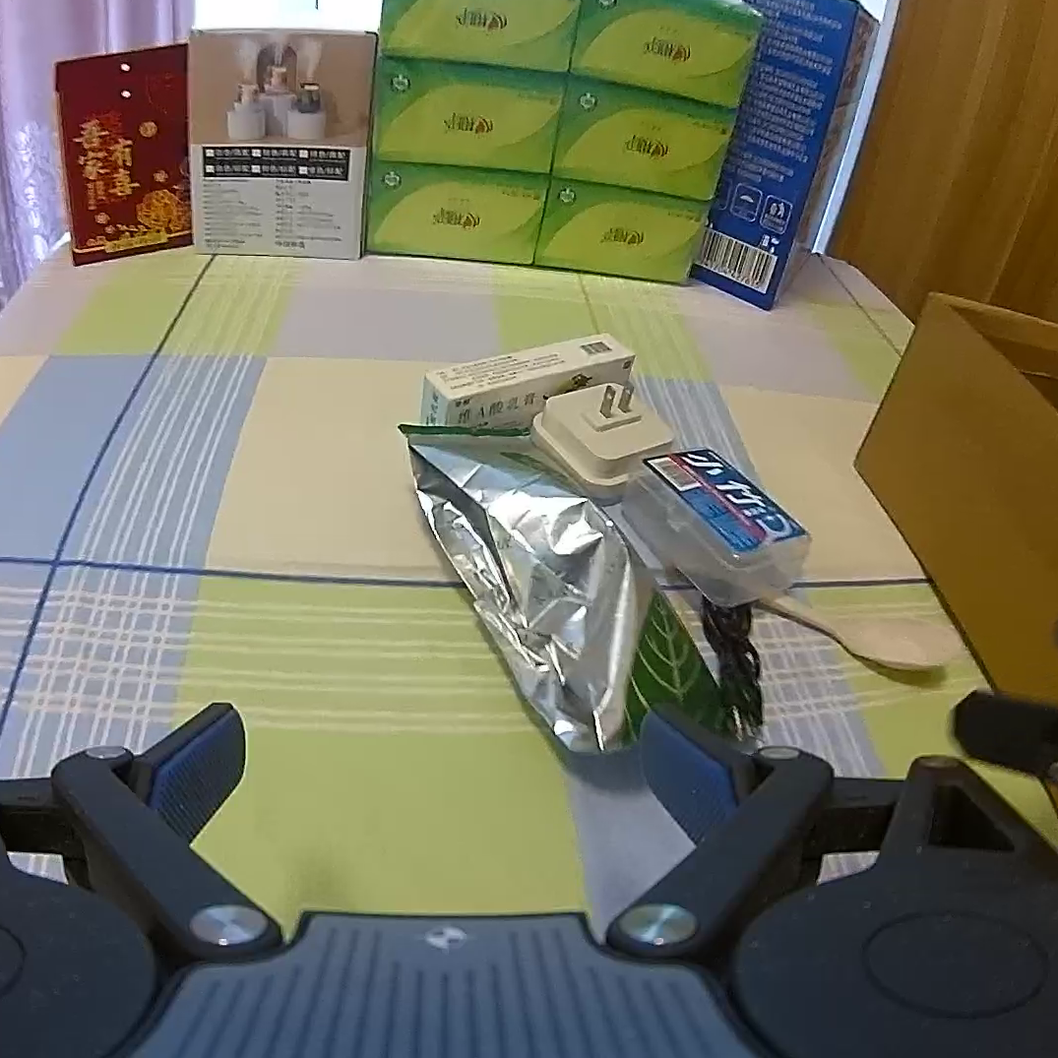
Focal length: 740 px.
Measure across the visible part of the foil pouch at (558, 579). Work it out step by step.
Real size ≈ 6.6 cm
Opposite edges: (481, 622), (626, 542)
Apparent size = √((626 - 481)² + (622 - 542)²) = 166 px
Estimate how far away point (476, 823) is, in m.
0.242
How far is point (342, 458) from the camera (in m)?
0.369
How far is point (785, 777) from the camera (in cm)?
9.0
